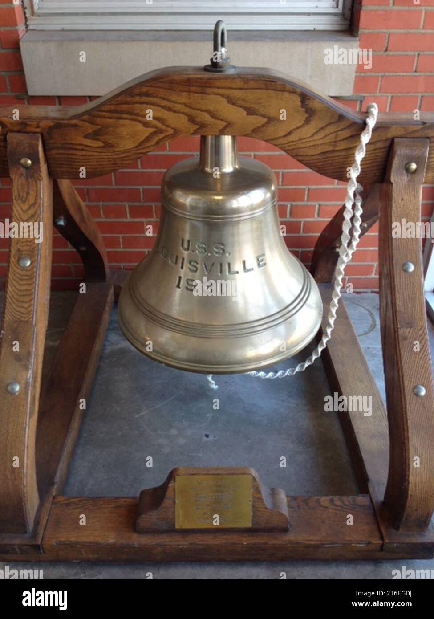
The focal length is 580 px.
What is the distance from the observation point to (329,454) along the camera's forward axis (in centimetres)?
202

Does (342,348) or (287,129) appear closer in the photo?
(287,129)

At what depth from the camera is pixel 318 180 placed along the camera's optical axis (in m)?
2.57

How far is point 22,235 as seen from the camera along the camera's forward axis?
1.50 meters

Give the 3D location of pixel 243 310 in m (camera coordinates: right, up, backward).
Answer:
(0.06, 0.00, -1.34)

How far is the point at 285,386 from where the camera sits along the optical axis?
2.32m

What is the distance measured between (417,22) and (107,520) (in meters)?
2.05

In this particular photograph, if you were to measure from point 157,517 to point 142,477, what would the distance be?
346 mm

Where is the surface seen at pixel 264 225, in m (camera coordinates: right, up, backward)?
(0.11, 0.19, -1.33)

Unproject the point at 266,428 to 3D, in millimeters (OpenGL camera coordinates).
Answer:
(179, -430, -2121)

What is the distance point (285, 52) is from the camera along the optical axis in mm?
2201

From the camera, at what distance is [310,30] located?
91.1 inches

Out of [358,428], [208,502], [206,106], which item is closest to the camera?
[206,106]

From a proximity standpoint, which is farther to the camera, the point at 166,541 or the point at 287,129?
the point at 166,541

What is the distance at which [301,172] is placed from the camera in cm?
255

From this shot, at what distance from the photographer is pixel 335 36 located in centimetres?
224

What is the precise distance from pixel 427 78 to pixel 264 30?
668 millimetres

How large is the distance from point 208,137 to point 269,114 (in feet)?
0.46

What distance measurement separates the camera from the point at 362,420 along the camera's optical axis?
202cm

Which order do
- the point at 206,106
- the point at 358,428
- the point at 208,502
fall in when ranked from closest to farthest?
the point at 206,106 → the point at 208,502 → the point at 358,428

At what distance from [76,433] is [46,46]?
1.43 meters

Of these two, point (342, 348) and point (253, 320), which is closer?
point (253, 320)

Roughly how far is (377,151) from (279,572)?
116 centimetres
